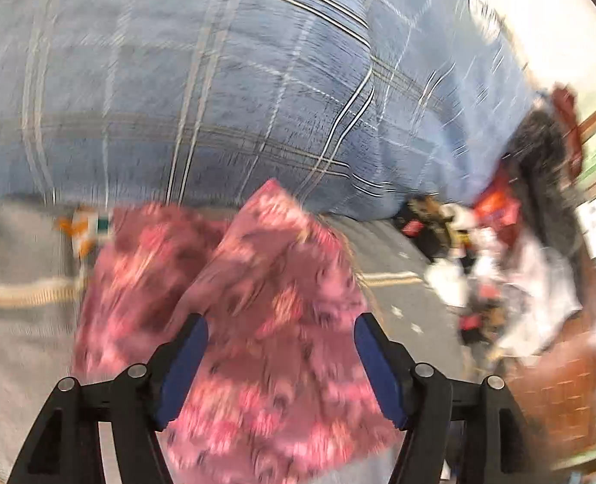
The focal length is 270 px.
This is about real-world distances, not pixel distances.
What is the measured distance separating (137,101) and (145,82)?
0.061 ft

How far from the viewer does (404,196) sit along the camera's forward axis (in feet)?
1.452

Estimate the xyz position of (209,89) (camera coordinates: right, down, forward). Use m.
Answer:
(-0.078, -0.139, 0.202)

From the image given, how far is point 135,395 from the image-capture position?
0.187 ft

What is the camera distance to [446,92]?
299 millimetres

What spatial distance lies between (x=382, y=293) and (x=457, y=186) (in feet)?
1.111

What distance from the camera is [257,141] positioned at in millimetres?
261

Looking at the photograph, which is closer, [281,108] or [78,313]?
[78,313]

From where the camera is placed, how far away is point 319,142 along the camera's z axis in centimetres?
29.0

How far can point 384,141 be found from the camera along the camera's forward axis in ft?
1.070

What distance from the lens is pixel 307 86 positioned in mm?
234

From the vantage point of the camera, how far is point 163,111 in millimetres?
198

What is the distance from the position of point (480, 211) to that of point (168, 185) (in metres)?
0.690

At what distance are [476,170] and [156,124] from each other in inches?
24.22

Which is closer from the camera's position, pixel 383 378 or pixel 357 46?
pixel 383 378

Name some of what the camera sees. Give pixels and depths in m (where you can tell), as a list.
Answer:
- grey bed cover [5, 337]
- blue plaid pillow [208, 87]: 0.200 m
- pink floral garment [268, 337]

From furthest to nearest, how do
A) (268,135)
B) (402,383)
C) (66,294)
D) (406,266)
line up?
(406,266) → (268,135) → (66,294) → (402,383)

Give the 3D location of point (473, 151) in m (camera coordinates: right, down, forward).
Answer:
(0.366, -0.189, 0.438)
